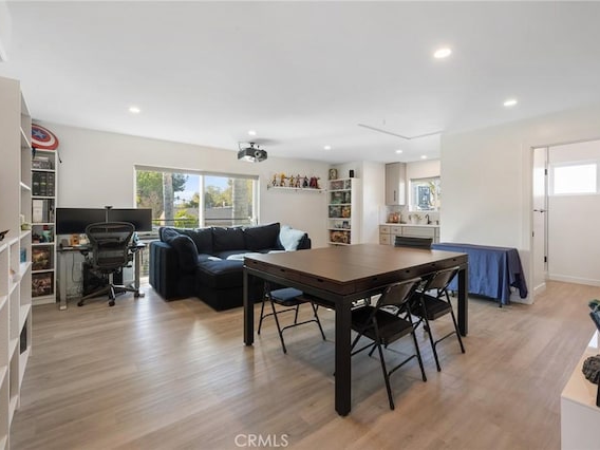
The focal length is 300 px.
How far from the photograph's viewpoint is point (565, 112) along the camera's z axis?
367cm

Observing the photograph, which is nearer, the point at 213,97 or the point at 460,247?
the point at 213,97

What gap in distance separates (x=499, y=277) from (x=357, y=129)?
106 inches

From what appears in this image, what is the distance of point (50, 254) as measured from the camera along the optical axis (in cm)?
382

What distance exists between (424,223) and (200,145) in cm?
513

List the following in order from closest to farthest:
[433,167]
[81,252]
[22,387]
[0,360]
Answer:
[0,360]
[22,387]
[81,252]
[433,167]

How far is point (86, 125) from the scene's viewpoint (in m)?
4.10

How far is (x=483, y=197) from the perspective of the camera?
14.4 ft

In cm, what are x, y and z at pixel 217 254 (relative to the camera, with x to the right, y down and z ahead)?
(-138, 48, 495)

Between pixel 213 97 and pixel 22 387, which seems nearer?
pixel 22 387

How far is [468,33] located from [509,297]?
3.29m

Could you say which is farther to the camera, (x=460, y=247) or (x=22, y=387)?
(x=460, y=247)

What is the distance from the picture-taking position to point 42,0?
1.70 m

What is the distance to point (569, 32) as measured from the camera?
6.76 ft

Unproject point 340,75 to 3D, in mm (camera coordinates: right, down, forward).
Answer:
(355, -1320, 2664)

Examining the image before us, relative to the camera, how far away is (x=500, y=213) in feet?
13.9

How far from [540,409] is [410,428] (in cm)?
86

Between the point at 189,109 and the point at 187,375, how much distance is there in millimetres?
2827

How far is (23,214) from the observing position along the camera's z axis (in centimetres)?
252

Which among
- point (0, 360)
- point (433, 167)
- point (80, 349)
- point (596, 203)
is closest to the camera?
point (0, 360)

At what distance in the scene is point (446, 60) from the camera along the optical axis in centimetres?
242

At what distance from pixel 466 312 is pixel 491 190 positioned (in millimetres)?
2218

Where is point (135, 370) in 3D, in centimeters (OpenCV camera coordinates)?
(-124, 109, 223)
